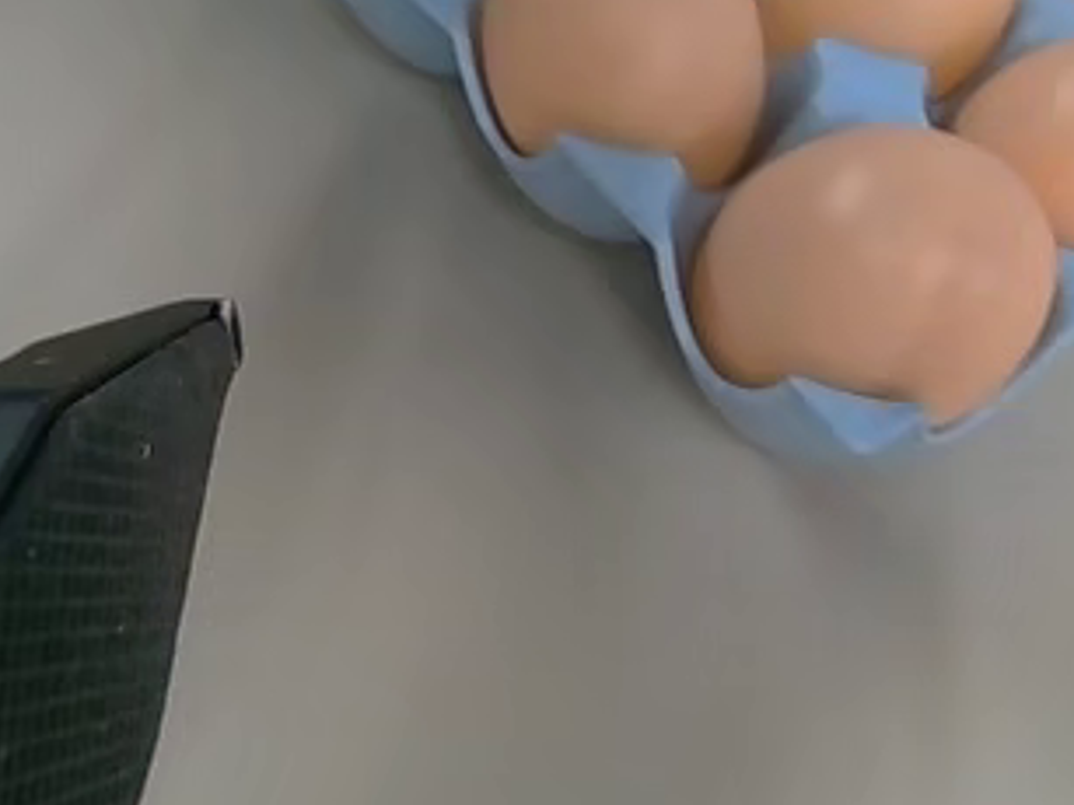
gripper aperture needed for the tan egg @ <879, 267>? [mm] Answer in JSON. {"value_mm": 44}
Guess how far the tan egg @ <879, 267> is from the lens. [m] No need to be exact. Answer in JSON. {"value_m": 0.17}
